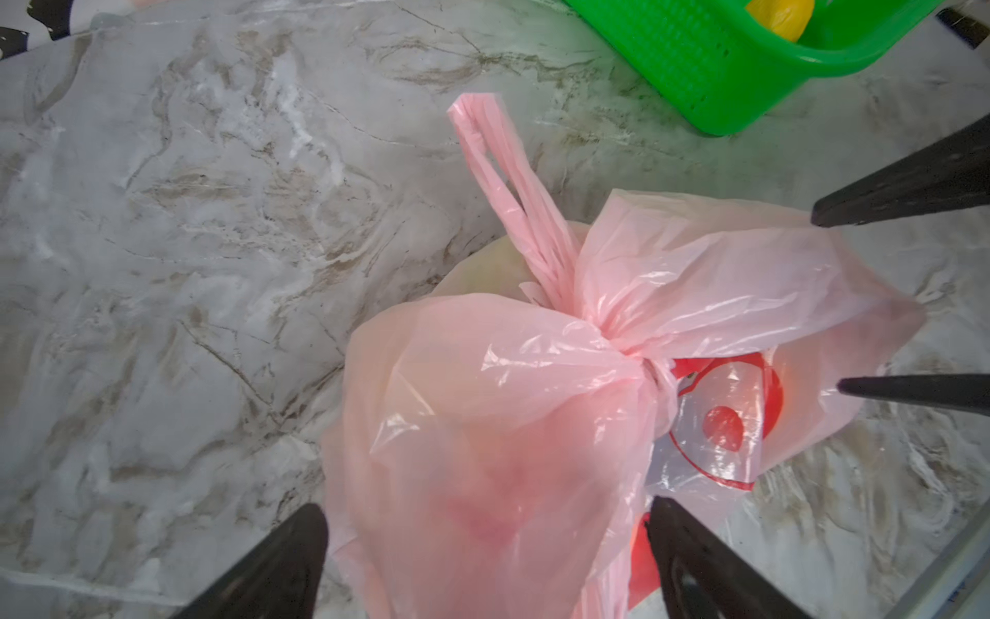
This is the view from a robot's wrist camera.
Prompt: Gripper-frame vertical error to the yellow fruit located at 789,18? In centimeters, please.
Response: Go 17.3 cm up.

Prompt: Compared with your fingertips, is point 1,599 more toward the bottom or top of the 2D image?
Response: Point 1,599 is nearer the bottom of the 2D image than the fingertips.

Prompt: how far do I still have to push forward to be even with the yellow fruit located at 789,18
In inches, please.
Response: The yellow fruit located at 789,18 is 12.0 in ahead.

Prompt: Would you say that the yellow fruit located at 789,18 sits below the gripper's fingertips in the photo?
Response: No.

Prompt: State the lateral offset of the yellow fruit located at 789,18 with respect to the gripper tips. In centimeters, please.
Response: Estimate: 25.5 cm to the right.

